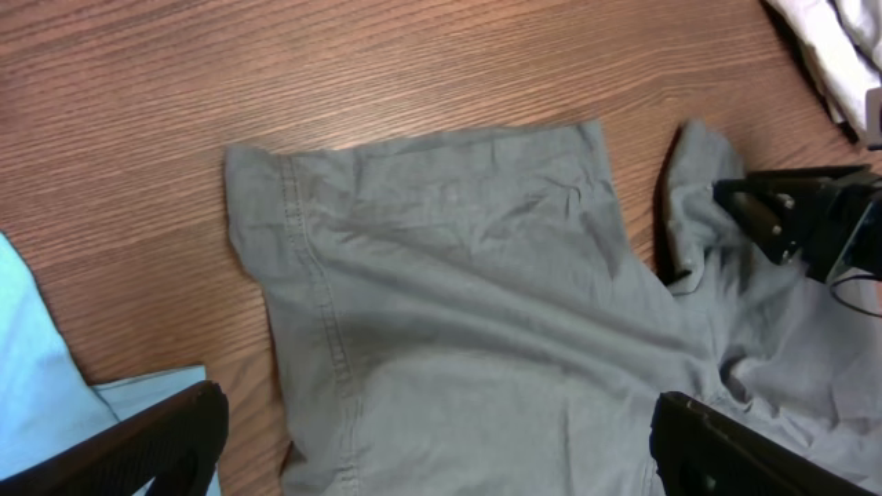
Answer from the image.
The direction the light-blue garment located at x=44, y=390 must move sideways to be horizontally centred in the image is right.
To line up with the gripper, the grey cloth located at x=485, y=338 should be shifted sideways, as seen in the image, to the left.
